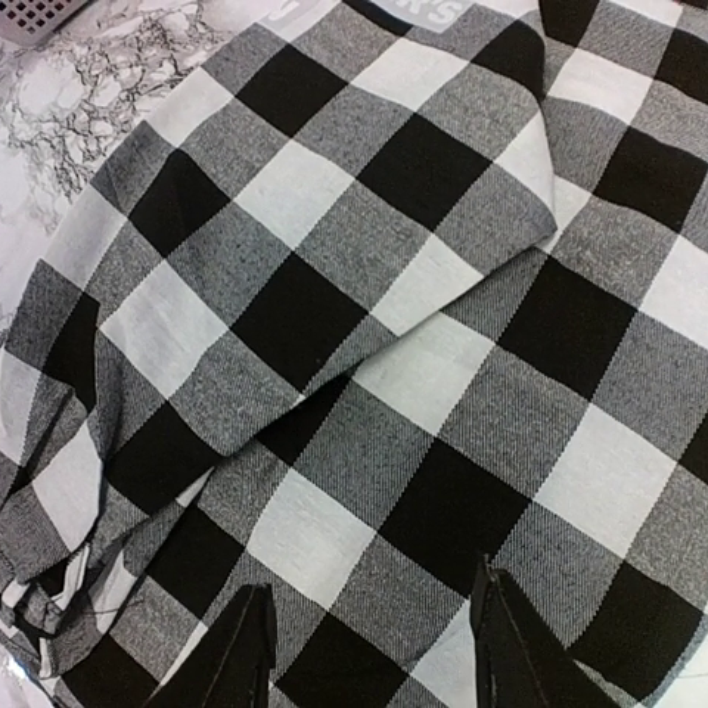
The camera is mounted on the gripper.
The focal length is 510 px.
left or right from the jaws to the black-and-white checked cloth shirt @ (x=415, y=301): Right
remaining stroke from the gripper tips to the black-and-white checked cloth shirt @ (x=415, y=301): 3.9 inches
